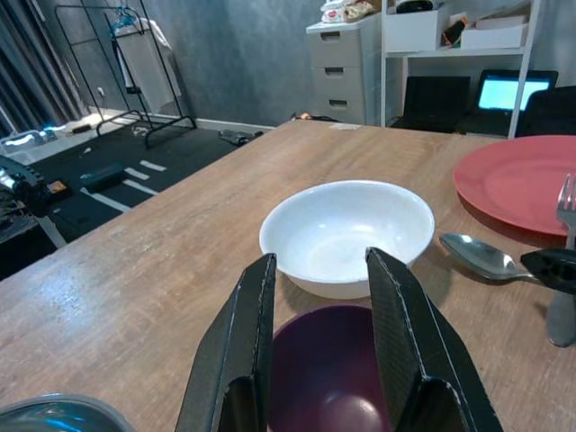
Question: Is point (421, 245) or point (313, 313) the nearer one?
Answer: point (313, 313)

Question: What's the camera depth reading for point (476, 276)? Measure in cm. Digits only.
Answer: 30.9

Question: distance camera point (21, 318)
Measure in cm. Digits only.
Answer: 37.6

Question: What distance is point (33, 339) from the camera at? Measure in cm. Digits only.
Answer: 34.6

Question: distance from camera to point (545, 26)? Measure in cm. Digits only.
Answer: 130.3

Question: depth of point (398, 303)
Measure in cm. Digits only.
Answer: 8.1

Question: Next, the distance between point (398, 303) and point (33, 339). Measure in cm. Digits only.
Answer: 39.2

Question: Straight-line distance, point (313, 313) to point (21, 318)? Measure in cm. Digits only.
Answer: 33.5

